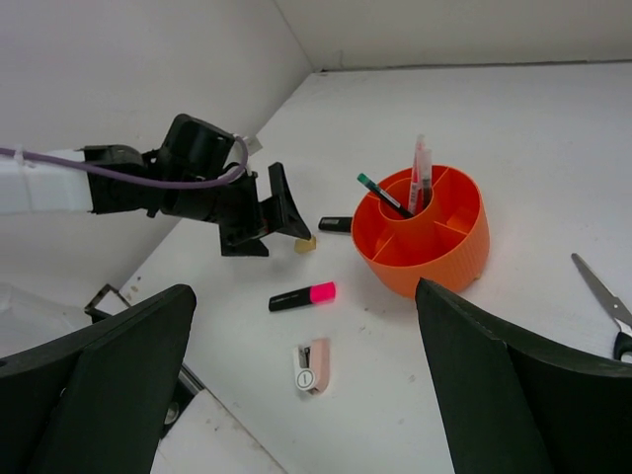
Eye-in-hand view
Measured from the camera, the spot at (600, 233) is 423 millimetres away.
Between the spot at (146, 392) and the spot at (466, 134), the distance is 609 millimetres.
Out of the spot at (562, 167) and the spot at (107, 186), closest to the camera is the spot at (107, 186).
From the lens, the spot at (146, 392) is about 108 millimetres away.
The spot at (466, 134) has a depth from the camera of 608 millimetres.
In this image, the depth of the spot at (281, 279) is roughly 607 millimetres.
The spot at (321, 69) lies at roughly 1009 millimetres from the camera.
